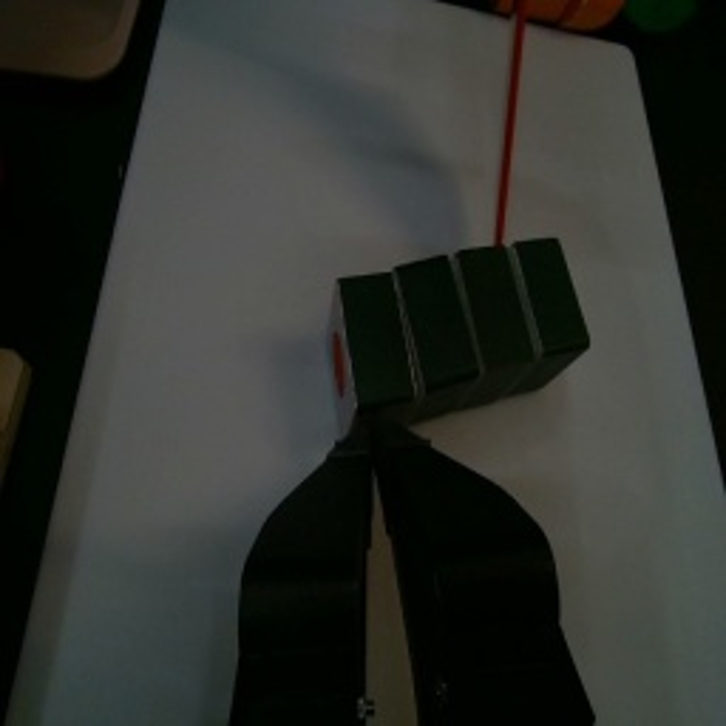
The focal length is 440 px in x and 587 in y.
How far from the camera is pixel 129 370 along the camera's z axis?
0.171 meters

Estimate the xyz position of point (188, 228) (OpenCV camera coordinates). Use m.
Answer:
(-0.078, -0.048, 0.193)

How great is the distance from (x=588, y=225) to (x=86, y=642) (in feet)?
0.854

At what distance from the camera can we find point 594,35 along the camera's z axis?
273 mm

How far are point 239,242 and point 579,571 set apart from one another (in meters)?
0.178

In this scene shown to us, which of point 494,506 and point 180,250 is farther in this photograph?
point 180,250

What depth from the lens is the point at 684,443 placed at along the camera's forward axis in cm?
20.1

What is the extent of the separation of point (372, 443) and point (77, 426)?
115 mm

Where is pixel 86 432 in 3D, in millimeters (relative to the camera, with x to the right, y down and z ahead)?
(-103, 17, 162)

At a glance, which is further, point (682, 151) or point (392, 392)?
point (682, 151)

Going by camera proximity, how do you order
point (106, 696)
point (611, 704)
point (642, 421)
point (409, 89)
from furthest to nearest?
1. point (409, 89)
2. point (642, 421)
3. point (611, 704)
4. point (106, 696)

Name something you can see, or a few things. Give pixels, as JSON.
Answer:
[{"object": "roll", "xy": [463, 327]}, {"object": "knife", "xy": [511, 117]}]

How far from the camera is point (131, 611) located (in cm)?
14.8

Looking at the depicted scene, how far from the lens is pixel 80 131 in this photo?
19.8 centimetres

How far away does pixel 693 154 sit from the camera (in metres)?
0.259

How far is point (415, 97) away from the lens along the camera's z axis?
0.763ft

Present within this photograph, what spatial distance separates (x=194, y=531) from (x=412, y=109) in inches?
7.31

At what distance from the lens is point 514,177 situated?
0.229 meters
